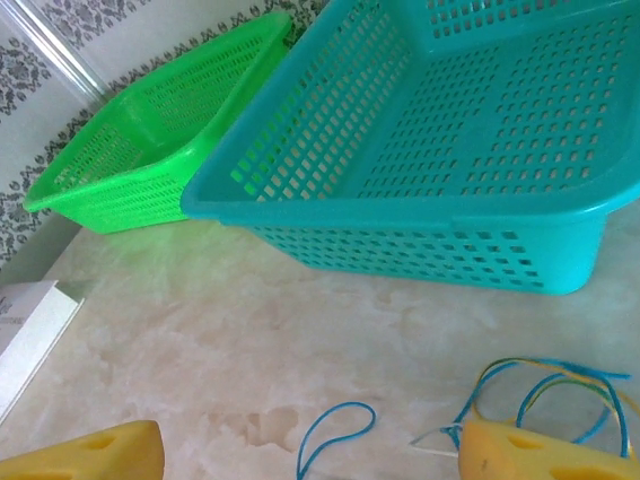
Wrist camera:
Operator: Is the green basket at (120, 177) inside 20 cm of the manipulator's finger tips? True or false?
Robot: False
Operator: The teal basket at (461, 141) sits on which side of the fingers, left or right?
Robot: right
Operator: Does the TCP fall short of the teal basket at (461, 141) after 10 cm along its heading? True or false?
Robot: True
